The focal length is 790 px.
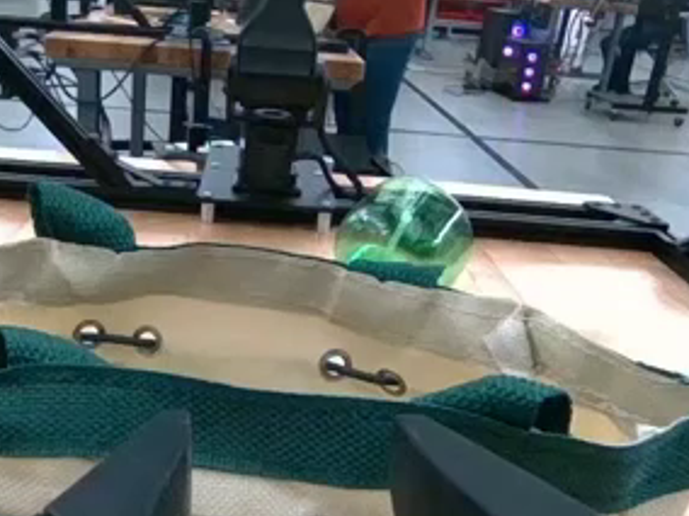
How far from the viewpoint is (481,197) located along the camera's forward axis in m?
0.819

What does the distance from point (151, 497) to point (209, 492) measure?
3.76 inches

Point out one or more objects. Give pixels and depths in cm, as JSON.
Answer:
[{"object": "bag", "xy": [255, 408], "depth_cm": 16.7}]

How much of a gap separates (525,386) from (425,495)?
0.090m

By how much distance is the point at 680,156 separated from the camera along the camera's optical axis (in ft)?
14.315

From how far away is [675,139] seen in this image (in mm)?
4826

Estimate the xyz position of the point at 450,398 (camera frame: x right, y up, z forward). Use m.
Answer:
(0.023, -0.031, 0.178)

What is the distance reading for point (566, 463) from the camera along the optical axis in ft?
0.569

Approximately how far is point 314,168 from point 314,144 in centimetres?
2.9

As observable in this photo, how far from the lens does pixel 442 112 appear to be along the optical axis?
15.992ft

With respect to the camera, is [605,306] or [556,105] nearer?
[605,306]

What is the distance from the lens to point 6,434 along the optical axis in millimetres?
158

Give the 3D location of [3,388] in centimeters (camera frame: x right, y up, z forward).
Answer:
(-7.2, -2.7, 15.7)

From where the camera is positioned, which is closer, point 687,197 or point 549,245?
point 549,245

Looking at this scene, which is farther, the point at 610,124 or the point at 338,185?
the point at 610,124

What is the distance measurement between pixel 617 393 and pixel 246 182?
0.553m

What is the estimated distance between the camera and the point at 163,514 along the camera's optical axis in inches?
2.99

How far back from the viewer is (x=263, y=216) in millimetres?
715
